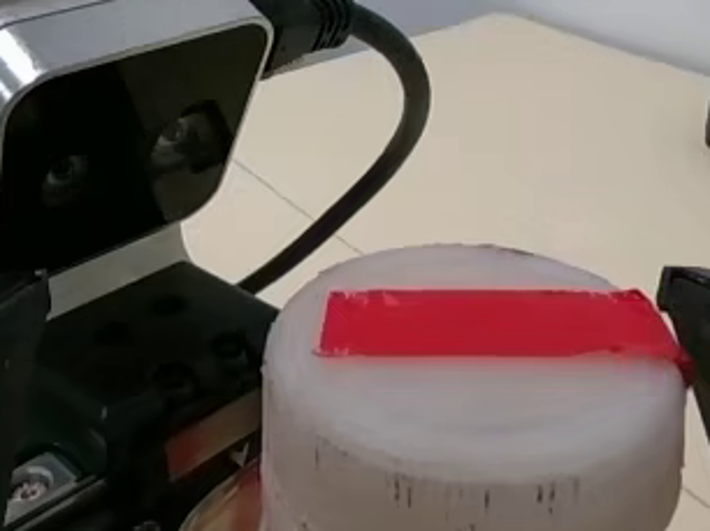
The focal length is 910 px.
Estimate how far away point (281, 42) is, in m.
0.135
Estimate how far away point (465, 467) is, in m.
0.076
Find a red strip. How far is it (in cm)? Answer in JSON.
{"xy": [379, 321], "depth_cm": 9.4}
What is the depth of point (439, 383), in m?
0.085
